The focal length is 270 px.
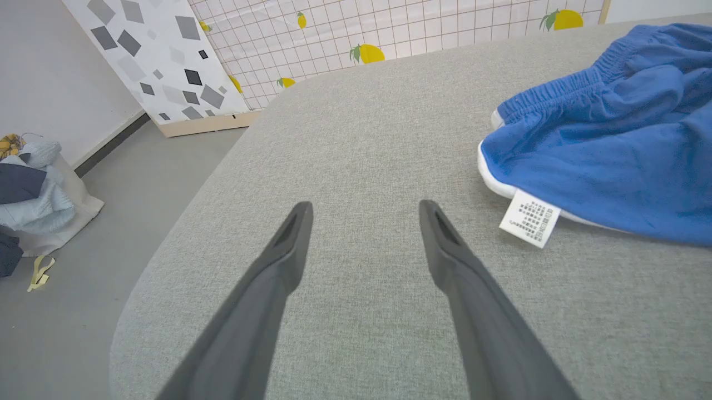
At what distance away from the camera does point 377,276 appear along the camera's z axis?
7.23 inches

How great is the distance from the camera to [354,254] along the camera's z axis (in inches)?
7.82

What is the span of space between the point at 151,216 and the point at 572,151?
1.193 meters

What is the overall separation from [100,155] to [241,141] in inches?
64.74

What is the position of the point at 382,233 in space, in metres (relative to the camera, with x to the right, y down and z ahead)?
(0.021, 0.032, 0.203)

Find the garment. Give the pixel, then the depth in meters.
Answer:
(612, 144), 0.151 meters

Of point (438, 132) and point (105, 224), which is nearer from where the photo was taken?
point (438, 132)

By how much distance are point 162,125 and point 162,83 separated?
26.7cm

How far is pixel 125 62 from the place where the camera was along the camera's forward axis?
1.098 metres

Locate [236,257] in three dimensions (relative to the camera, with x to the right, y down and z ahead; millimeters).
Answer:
(-100, 58, 228)

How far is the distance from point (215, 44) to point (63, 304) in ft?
3.247

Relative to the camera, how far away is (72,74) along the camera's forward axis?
1302 mm

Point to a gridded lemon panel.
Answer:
[389, 28]

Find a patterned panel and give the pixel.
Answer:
(167, 61)

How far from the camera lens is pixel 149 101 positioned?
1.229 meters

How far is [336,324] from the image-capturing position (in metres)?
0.173

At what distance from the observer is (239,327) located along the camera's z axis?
5.9cm

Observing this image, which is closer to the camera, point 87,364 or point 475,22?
point 87,364

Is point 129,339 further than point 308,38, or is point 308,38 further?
point 308,38

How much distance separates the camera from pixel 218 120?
125.0cm
